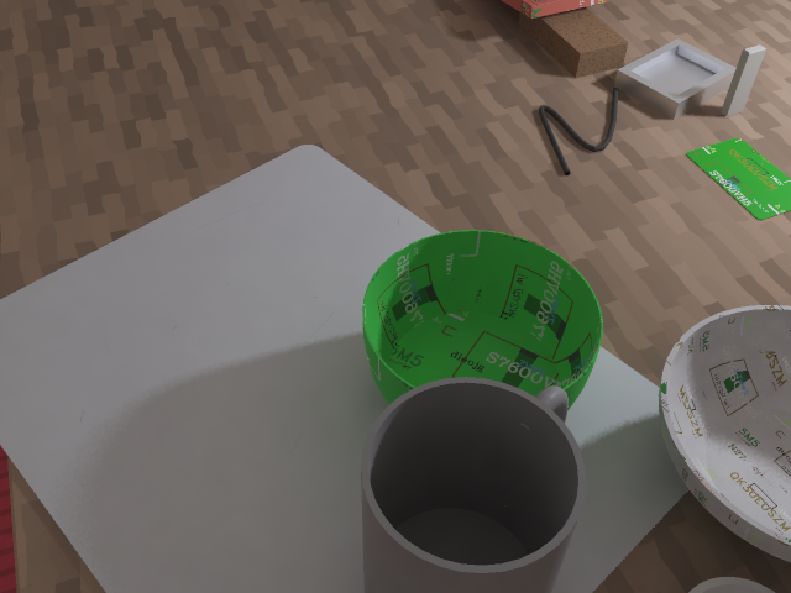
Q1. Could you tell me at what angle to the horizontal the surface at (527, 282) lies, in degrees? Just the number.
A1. 79

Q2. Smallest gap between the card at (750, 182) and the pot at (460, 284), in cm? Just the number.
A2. 20.3

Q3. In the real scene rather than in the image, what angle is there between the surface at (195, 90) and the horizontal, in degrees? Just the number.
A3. 0

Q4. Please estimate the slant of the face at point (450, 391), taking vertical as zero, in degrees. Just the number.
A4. 0

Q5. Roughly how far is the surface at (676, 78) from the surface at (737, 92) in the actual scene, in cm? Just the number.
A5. 5.8

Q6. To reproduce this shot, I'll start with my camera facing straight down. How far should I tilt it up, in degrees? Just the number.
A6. 43

